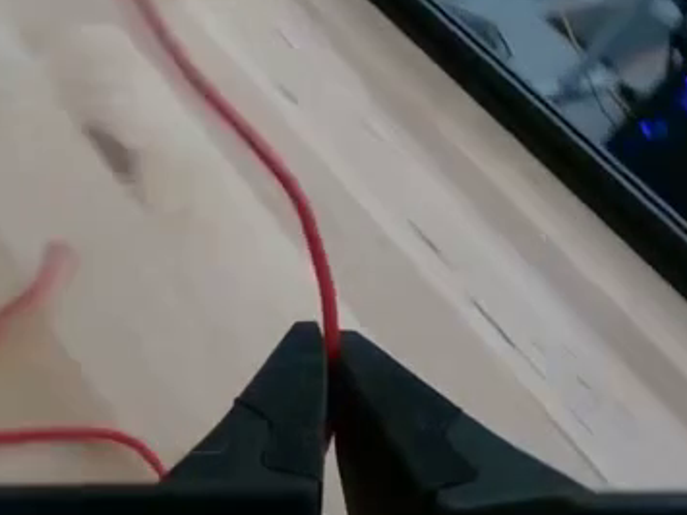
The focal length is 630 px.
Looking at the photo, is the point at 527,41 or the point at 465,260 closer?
the point at 465,260

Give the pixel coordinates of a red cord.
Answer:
[235,122]

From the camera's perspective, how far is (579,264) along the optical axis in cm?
30.0

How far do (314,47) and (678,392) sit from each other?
225 mm

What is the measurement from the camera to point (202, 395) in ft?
0.54

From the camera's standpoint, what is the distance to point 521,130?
35.2cm

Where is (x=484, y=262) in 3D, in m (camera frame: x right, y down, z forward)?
(0.057, 0.002, 0.266)

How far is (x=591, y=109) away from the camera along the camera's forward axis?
2.55m

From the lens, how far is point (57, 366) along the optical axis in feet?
0.50

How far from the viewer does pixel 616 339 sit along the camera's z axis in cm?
27.5

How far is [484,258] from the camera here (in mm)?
269

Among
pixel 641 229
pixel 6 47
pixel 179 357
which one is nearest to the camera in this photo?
pixel 179 357

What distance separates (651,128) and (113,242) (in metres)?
2.34

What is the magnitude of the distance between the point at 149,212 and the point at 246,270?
0.04m

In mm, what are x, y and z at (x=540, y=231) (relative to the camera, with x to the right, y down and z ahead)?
(90, -12, 303)

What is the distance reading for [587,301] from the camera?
0.927 feet

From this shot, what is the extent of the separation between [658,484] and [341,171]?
16.0cm

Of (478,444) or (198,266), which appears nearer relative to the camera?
(478,444)
